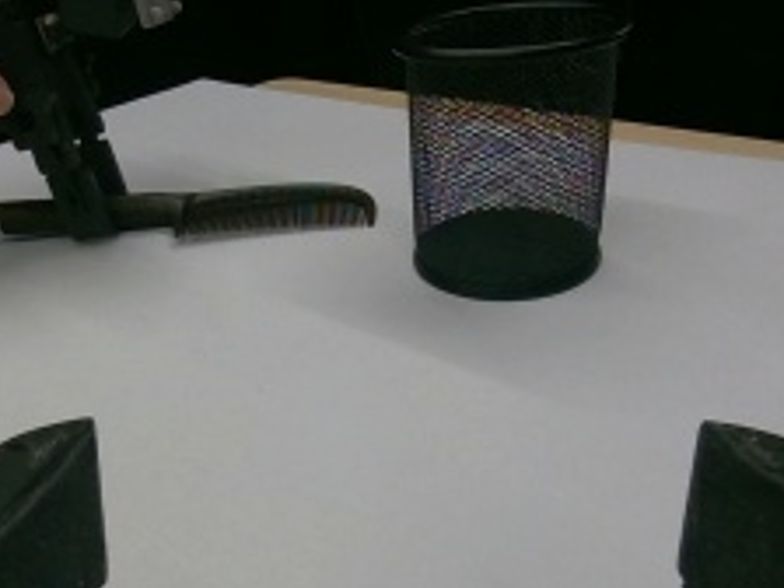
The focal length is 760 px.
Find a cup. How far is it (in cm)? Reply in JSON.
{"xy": [509, 152], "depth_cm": 28.1}
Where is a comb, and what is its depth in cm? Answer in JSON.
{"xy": [253, 208], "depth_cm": 41.0}
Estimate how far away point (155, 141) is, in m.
0.55
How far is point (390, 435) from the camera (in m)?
0.26
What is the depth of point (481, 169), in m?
0.29
